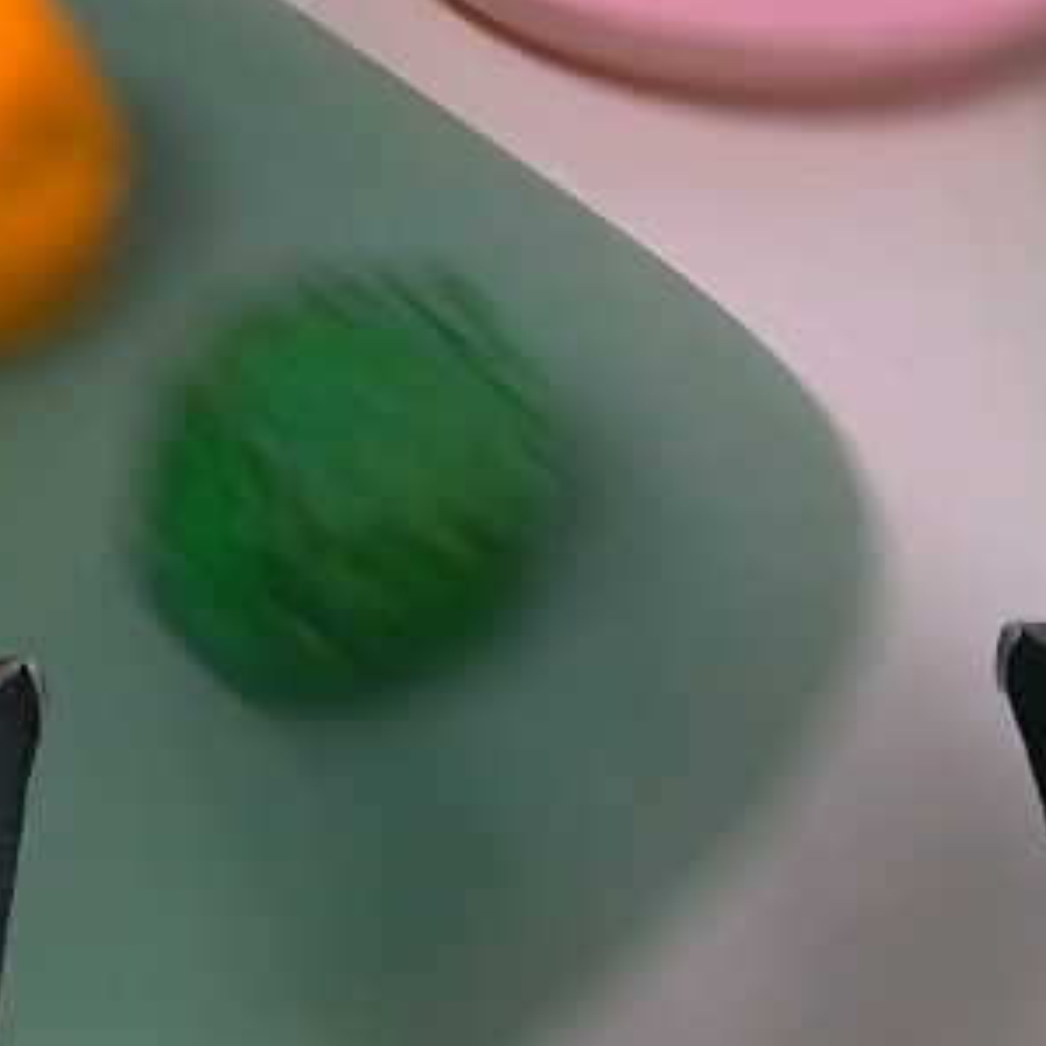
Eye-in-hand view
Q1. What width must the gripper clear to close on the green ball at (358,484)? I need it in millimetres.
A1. 58

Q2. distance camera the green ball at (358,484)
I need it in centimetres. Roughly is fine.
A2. 17

